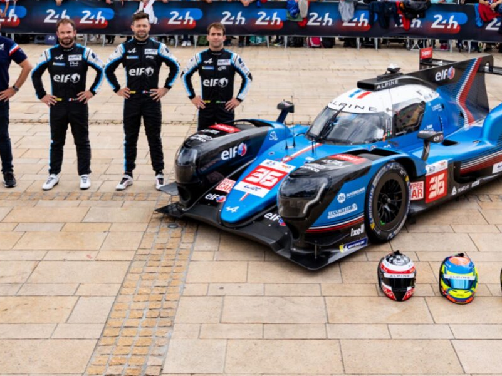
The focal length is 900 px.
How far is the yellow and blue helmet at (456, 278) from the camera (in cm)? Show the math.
Endpoints: (459, 253), (459, 304)
True size ≈ 38.2 cm
Apparent size = 304 − 253 = 51 px
Distance from the camera = focal length × true size / apparent size = 900 × 38.2 / 51 = 674.1 cm
